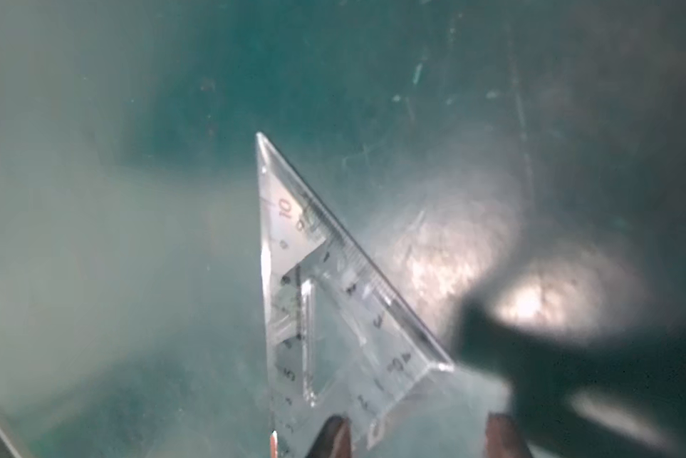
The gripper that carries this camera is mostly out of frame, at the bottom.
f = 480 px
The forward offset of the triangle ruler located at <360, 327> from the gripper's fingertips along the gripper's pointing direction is 30 millimetres.
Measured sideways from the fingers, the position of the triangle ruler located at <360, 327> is 12 millimetres to the left.
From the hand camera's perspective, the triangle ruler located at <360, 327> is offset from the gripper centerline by 2 millimetres up.
